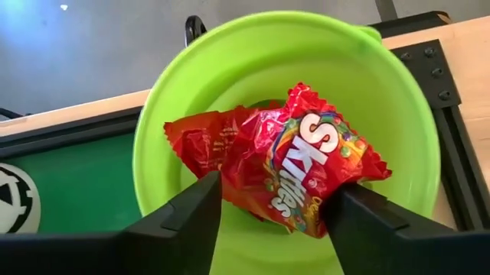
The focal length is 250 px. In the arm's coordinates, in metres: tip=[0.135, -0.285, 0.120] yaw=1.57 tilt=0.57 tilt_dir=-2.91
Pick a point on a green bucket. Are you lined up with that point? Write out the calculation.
Green bucket: pixel (276, 49)
Going straight down, the gripper lands at: (273, 179)
Gap right in the image ≈ 0.003 m
Gap up in the image ≈ 0.078 m
Image right, in the arm's axes = (cos(yaw), sin(yaw)) = (cos(1.57), sin(1.57)) = (0.001, 1.000)
Image up, in the arm's axes = (-sin(yaw), cos(yaw)) = (-1.000, 0.001)
Move = gap right × image right + gap up × image up = 0.003 × (0.001, 1.000) + 0.078 × (-1.000, 0.001) = (-0.078, 0.003) m
Goal = tip + move = (0.135, -0.285) + (-0.078, 0.003) = (0.057, -0.282) m
Length of the move = √((-0.078)² + 0.003²) = 0.078 m
Lined up (within 0.02 m)? 0.078 ≥ 0.02, so no
